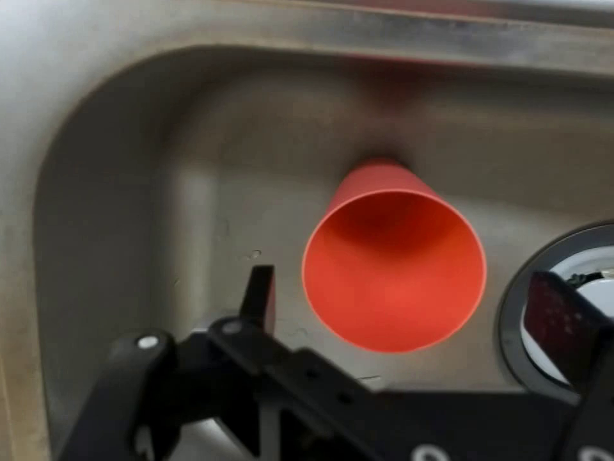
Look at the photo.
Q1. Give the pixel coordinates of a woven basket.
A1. No woven basket in this image

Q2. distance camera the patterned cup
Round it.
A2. No patterned cup in view

